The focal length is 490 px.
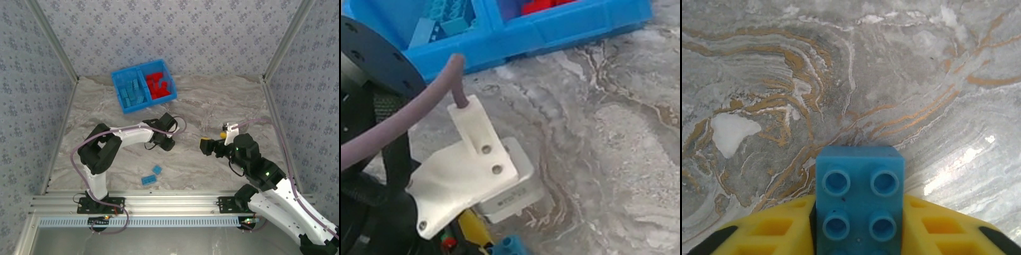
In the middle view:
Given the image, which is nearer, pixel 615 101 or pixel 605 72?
pixel 615 101

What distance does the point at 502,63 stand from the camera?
21.81 inches

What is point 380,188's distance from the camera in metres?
0.256

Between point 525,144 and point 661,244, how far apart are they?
168 millimetres

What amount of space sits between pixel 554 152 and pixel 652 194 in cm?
10.4

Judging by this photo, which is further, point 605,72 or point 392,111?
point 605,72

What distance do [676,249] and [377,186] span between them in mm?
206

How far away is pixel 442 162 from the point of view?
292 millimetres

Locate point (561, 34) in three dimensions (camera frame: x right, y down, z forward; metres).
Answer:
(0.052, -0.091, 0.493)

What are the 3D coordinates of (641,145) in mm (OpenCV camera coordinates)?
(109, 15, 403)

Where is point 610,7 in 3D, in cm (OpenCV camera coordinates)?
(9.4, -11.1, 46.4)

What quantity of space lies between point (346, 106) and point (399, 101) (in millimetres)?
22

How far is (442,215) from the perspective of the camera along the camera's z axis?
27.8cm

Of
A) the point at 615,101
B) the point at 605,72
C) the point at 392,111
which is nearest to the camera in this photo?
the point at 392,111

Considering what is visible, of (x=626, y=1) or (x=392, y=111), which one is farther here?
(x=626, y=1)

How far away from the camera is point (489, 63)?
0.549 metres

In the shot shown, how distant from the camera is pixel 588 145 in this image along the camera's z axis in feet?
1.401

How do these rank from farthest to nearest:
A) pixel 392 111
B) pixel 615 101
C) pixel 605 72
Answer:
pixel 605 72 → pixel 615 101 → pixel 392 111

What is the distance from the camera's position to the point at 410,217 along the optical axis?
284 mm

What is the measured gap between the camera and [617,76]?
469 mm

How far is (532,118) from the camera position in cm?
48.0

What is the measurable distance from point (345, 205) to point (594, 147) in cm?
22.7
